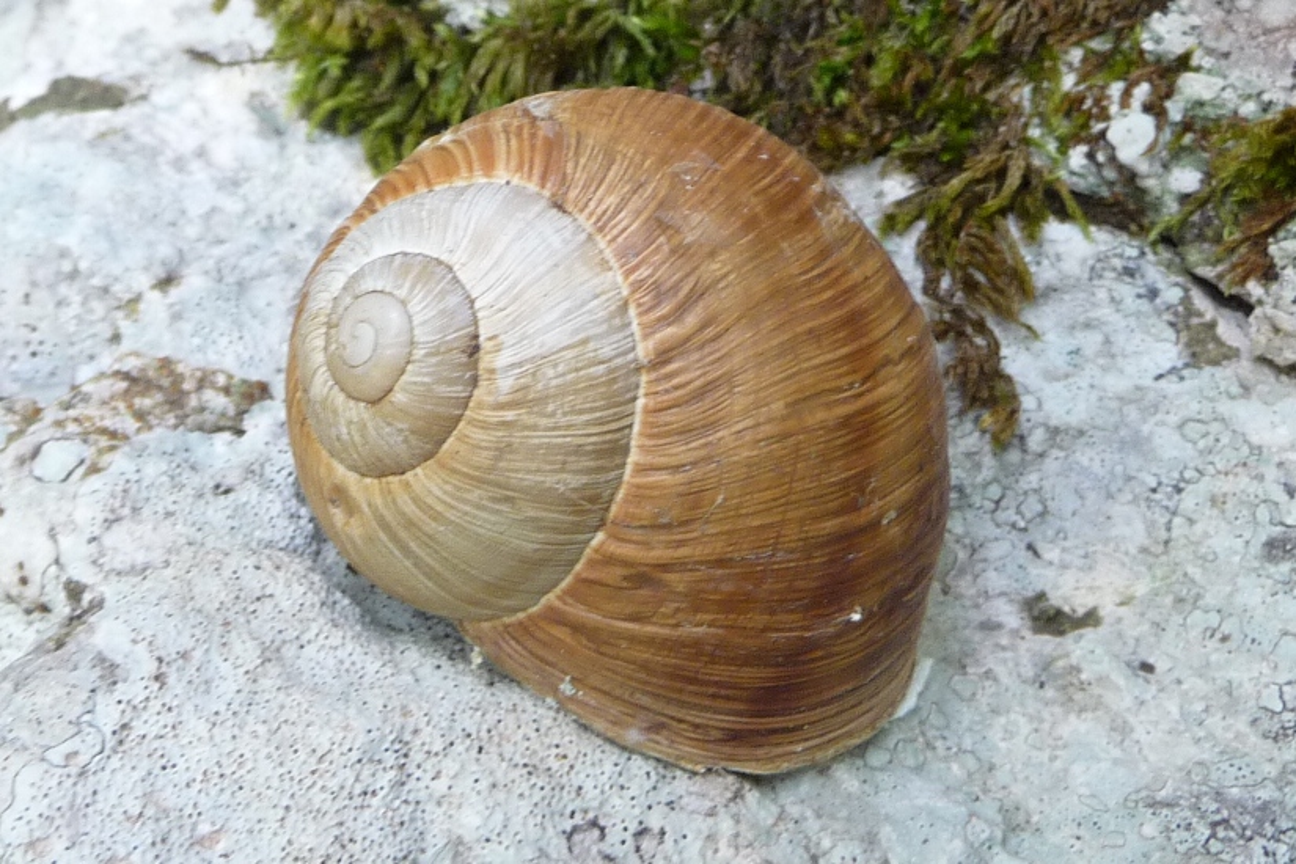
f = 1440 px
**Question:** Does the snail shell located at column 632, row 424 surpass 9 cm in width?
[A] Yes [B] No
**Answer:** [B] No

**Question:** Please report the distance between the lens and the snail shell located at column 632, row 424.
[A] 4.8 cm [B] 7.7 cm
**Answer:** [B] 7.7 cm

